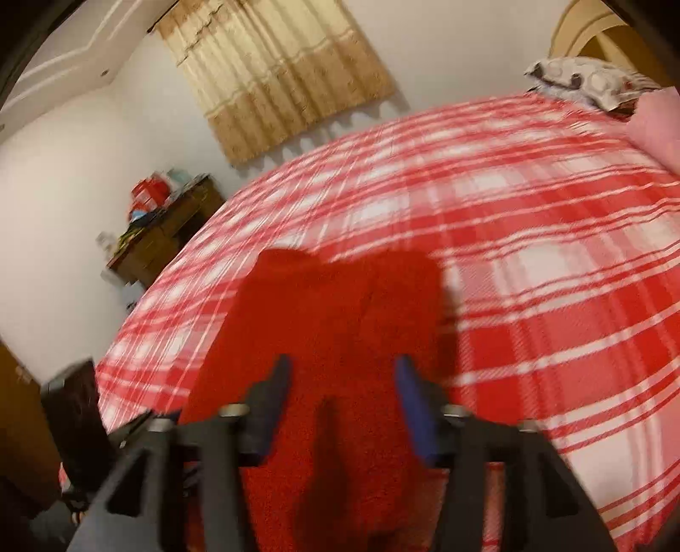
Compute the depth of the point at [451, 121] in camera coordinates.
A: 34 centimetres
B: 104 centimetres
C: 59 centimetres
C

Looking at this photo, what's the depth of the point at [126, 251]?
A: 232 centimetres
B: 137 centimetres
C: 393 centimetres
B

What is the direct line distance between the point at [221, 153] and the point at [223, 365]?
A: 244 centimetres
B: 431 centimetres
C: 760 centimetres
D: 1340 centimetres
A

Can you tell if the point at [162, 384] is more than 10 centimetres away from the camera?
A: No
B: Yes
B

